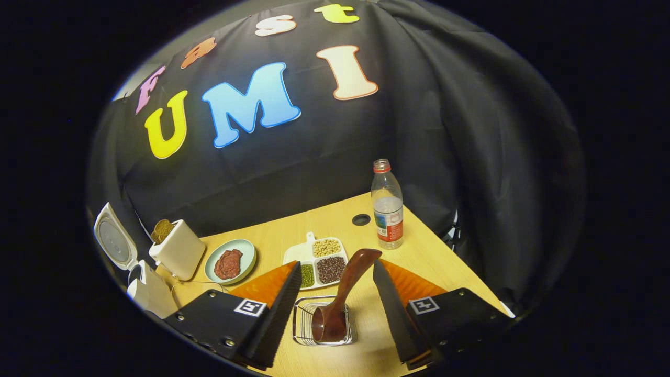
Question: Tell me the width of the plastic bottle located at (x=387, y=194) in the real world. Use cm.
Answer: 5.5

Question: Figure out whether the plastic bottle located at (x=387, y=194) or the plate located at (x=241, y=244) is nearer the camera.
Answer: plastic bottle

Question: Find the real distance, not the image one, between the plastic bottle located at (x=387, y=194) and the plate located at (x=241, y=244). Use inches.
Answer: 18.5

